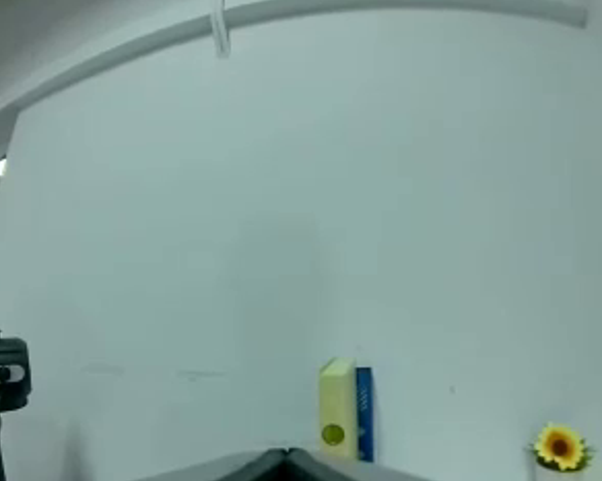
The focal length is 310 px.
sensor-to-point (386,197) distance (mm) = 699
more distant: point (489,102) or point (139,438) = point (489,102)
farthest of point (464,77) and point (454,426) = point (464,77)
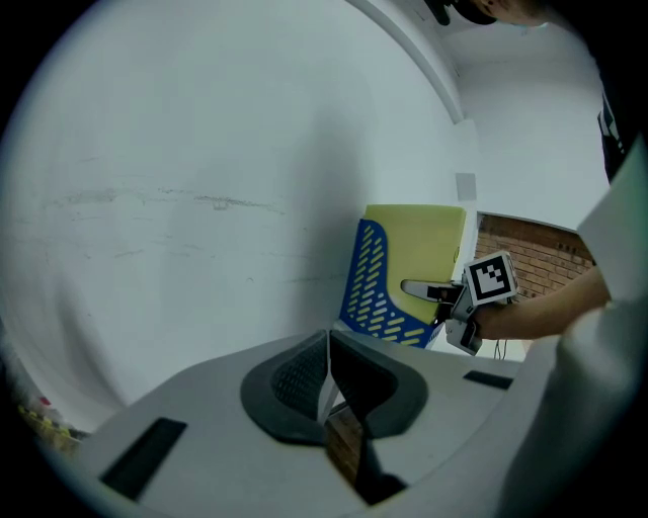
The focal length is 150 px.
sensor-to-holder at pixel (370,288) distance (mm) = 353
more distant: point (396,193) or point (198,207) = point (396,193)
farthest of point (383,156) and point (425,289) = point (383,156)
